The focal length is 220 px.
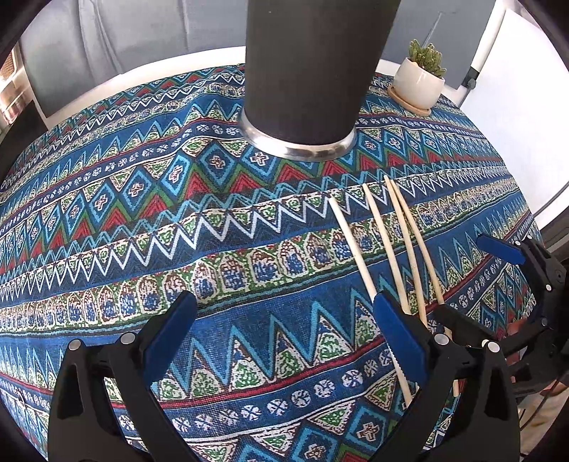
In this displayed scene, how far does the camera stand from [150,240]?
5.08 inches

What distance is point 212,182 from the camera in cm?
15.2

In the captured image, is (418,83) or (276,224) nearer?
(276,224)

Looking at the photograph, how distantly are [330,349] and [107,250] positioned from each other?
164mm

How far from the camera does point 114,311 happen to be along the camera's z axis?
10.4cm

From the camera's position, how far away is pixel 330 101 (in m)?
0.133

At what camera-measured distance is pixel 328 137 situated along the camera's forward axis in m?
0.166

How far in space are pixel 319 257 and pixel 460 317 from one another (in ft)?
0.357

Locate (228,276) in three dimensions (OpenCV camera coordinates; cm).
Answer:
(-3.2, 2.6, 12.5)

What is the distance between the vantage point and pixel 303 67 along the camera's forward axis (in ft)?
0.358

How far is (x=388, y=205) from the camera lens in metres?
0.164

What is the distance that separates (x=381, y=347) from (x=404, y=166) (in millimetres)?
168

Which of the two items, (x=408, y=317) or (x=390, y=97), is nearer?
(x=408, y=317)

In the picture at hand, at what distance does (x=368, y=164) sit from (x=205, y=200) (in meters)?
0.142

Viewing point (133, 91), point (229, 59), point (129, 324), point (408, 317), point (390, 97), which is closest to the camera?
point (408, 317)

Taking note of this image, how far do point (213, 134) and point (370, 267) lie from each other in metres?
0.166

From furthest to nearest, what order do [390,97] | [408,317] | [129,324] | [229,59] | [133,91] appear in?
[229,59], [390,97], [133,91], [129,324], [408,317]

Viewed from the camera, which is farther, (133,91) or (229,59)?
(229,59)

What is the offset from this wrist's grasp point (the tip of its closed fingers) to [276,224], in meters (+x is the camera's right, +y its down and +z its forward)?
(-0.004, -0.040, 0.014)

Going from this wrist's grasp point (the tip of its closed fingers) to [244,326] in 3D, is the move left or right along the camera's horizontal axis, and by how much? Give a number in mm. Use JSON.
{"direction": "left", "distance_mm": 22}

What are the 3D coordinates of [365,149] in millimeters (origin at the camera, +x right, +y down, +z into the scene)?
(80, -81, 193)

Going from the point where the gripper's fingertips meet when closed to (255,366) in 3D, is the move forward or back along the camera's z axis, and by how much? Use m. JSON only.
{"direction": "back", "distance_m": 0.027}

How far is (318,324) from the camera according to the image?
4.65 inches

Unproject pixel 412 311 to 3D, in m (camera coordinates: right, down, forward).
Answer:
(0.090, 0.055, 0.126)

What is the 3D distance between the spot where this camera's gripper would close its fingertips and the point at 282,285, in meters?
0.005

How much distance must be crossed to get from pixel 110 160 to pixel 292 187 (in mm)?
181

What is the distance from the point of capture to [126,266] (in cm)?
11.9
